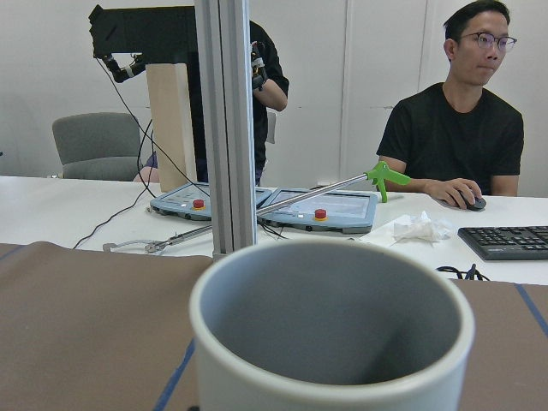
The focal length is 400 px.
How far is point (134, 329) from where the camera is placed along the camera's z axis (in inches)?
18.75

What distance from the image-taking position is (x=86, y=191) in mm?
1312

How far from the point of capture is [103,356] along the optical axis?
1.422 ft

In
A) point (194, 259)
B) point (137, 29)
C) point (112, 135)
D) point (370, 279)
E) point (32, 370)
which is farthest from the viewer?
point (112, 135)

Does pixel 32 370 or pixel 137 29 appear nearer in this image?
pixel 32 370

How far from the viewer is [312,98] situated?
2357 mm

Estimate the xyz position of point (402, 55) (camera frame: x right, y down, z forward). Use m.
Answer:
(0.713, -0.838, 2.226)

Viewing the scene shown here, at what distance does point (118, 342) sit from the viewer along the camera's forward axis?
456 millimetres

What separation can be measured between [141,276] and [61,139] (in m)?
1.829

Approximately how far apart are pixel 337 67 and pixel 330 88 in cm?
12.5

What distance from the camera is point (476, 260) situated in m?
0.826

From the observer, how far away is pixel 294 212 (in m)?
1.016

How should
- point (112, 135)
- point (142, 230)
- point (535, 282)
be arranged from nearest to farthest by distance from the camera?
point (535, 282)
point (142, 230)
point (112, 135)

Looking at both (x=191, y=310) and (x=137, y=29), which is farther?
(x=137, y=29)

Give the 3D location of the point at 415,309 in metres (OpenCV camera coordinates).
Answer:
(0.050, 0.037, 0.141)

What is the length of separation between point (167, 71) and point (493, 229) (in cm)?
96.6

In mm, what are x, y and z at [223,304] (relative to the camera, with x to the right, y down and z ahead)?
(-19, 36, 141)

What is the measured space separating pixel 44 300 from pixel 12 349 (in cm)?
9.9

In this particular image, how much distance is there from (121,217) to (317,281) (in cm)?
102.5

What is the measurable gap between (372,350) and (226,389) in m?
0.077

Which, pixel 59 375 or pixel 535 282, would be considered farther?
pixel 535 282

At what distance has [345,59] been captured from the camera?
2.262 meters

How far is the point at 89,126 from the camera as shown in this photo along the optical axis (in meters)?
2.140
